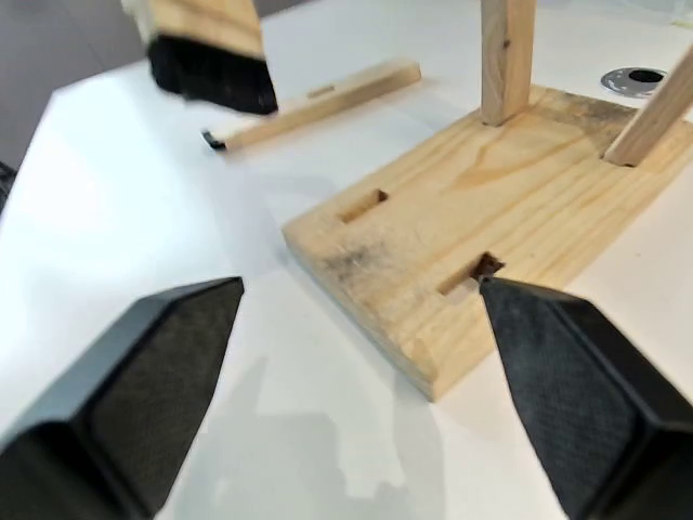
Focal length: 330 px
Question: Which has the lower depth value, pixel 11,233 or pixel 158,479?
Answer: Pixel 158,479

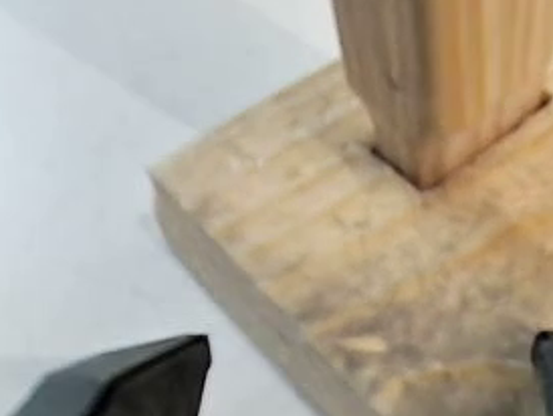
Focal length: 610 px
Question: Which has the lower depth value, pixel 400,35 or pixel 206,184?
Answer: Pixel 400,35

